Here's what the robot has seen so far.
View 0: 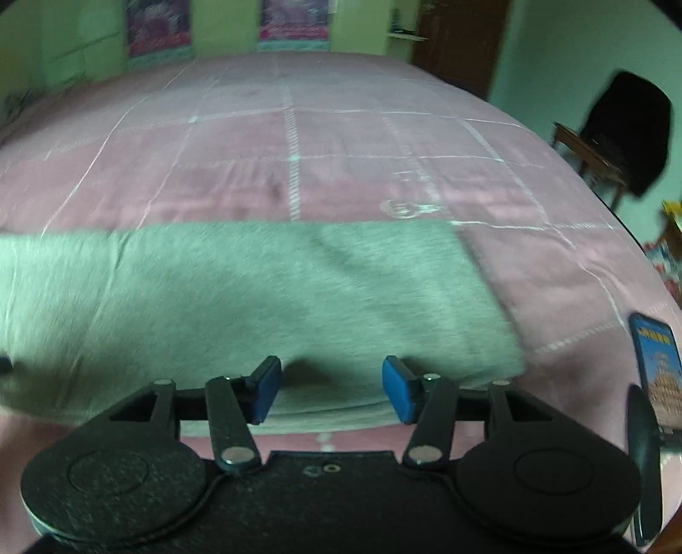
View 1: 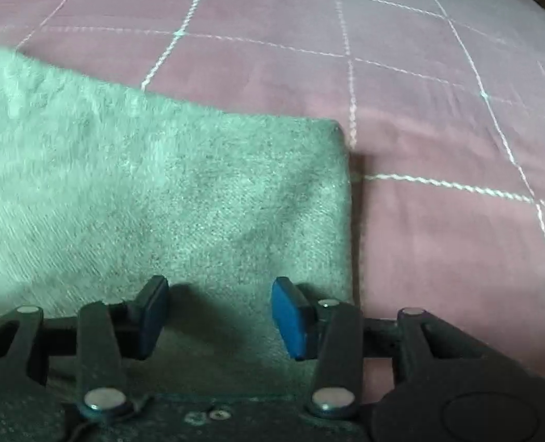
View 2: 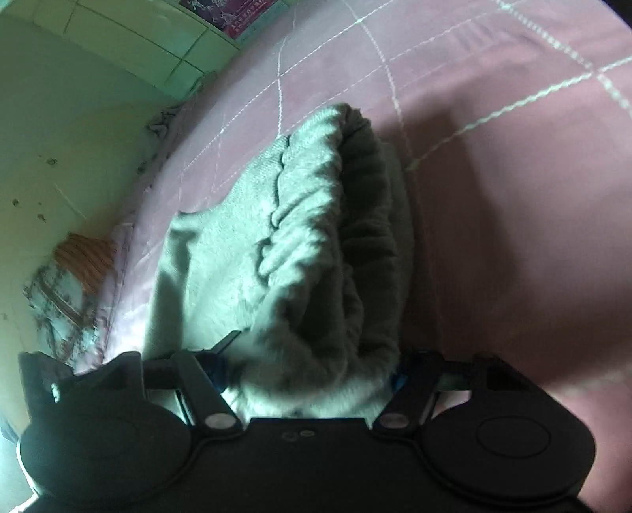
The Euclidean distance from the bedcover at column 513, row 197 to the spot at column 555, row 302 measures 0.053 metres.
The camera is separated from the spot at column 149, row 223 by 0.652 metres.
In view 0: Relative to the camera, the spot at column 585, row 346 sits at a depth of 0.194 metres.
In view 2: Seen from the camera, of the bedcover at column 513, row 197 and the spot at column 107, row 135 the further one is the spot at column 107, row 135.
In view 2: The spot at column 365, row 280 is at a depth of 0.119 metres.
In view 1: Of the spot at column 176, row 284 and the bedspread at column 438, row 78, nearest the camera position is the spot at column 176, row 284.
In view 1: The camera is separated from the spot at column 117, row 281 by 0.148 metres.
